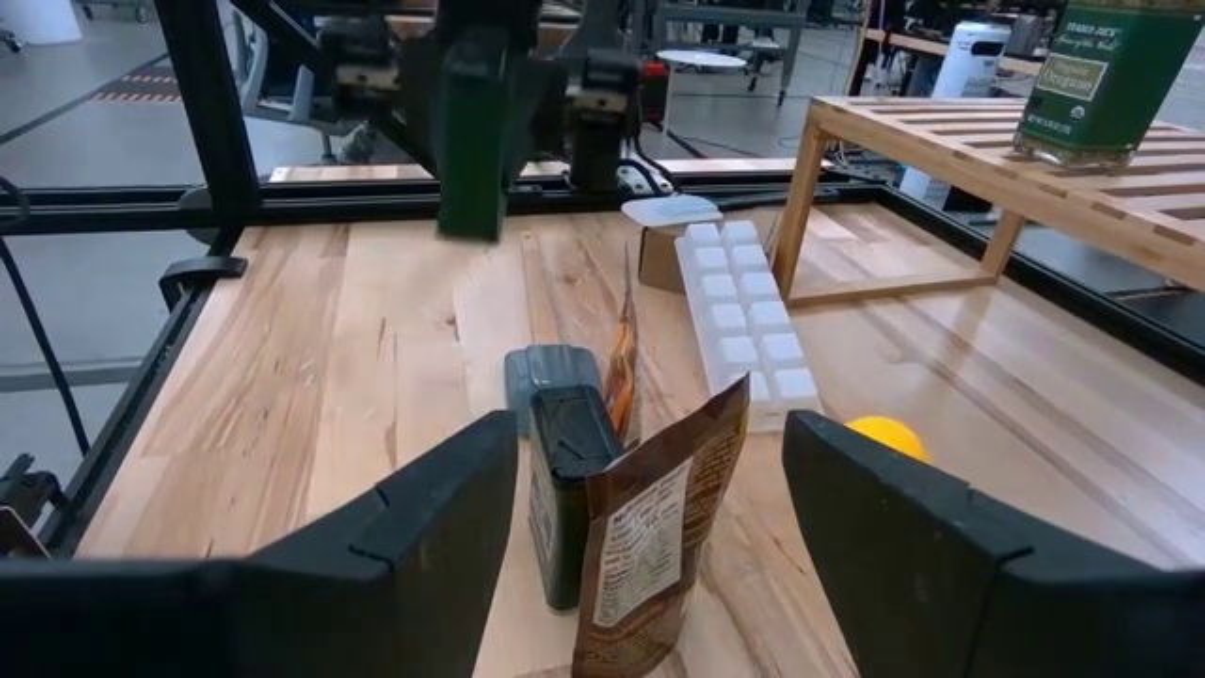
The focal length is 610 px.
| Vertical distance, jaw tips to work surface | 6.9 inches. |
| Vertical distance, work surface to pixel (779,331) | 1.6 inches. |
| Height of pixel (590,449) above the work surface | 3.2 inches. |
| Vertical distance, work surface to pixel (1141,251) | 6.1 inches. |
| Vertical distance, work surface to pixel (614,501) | 4.4 inches. |
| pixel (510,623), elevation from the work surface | 0.0 inches. |
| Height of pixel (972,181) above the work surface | 6.1 inches. |
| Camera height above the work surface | 9.8 inches. |
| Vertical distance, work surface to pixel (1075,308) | 0.0 inches. |
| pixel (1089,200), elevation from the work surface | 6.6 inches. |
